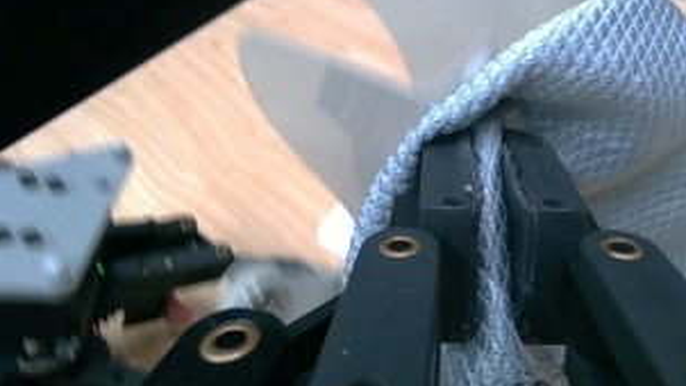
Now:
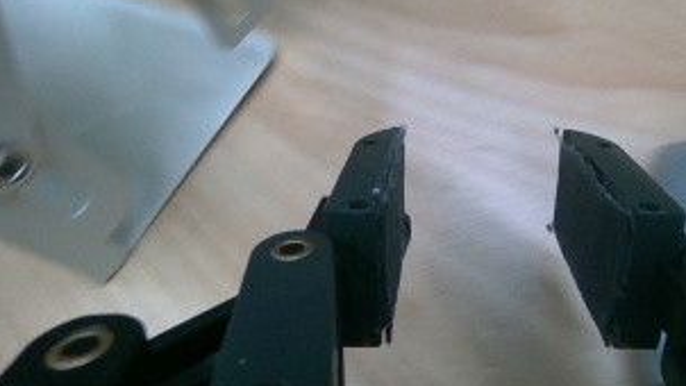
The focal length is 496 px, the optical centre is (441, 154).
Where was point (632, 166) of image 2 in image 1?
on the gripper
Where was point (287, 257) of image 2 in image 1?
on the gripper
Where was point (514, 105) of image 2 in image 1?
out of view
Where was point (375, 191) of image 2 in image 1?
on the gripper
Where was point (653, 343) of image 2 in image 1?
on the gripper
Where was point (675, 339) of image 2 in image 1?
on the gripper
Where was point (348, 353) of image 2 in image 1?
on the gripper
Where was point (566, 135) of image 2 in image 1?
on the gripper
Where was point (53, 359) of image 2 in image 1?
on the gripper
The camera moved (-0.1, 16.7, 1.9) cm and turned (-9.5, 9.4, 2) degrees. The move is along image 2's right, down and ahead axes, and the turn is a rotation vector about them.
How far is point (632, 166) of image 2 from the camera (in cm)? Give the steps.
Match in image 1: it moves with the camera, so can't triangulate
Depth ~ 8.4 cm
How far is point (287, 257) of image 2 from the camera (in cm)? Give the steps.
Match in image 1: it moves with the camera, so can't triangulate
Depth ~ 6.7 cm
